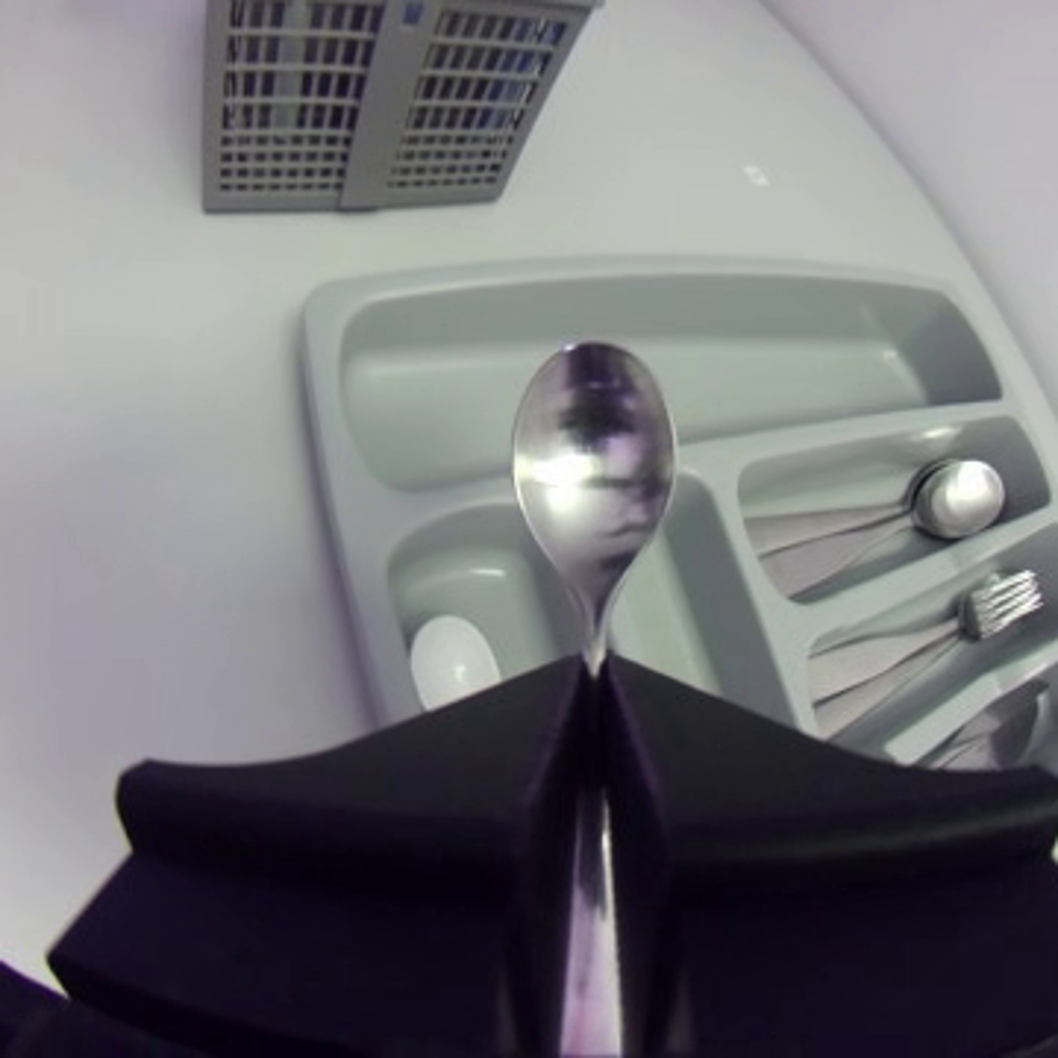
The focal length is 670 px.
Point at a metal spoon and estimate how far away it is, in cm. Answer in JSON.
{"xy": [592, 436], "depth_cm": 11.4}
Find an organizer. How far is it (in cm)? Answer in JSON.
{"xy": [827, 371], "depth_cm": 35.0}
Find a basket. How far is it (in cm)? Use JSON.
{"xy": [371, 92], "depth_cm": 20.3}
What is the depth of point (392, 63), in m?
0.194
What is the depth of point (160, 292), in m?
0.211
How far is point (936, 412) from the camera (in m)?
0.287
